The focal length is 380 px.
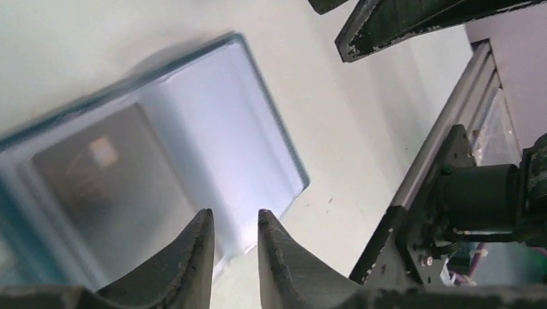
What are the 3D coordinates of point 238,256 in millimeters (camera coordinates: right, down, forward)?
(-19, 53, 196)

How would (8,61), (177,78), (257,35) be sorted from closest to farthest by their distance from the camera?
(8,61) → (177,78) → (257,35)

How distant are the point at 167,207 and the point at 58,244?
1.87 inches

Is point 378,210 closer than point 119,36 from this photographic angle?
No

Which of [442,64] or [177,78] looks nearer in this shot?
[177,78]

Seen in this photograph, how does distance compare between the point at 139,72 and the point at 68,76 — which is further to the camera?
the point at 139,72

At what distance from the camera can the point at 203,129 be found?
0.188 meters

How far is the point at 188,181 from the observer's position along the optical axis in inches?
6.98

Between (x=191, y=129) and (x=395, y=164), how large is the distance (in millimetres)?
227

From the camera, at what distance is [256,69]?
0.739 feet

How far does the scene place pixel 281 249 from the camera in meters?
0.099

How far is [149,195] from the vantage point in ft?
0.530

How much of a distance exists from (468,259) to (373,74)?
239mm

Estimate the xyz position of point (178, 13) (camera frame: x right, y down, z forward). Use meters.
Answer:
(-0.050, -0.073, 0.198)

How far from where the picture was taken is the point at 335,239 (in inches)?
10.79

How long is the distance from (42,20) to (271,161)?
0.429ft

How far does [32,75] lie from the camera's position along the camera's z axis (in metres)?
0.143

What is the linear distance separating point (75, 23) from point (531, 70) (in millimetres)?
630

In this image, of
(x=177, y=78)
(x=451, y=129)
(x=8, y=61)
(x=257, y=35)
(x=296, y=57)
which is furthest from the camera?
(x=451, y=129)

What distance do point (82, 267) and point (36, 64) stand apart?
8.2 centimetres

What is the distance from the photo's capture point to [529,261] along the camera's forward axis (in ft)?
2.052

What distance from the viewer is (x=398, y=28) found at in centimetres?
15.6

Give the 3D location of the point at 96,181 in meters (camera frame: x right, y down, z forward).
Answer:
(-0.070, 0.011, 0.146)
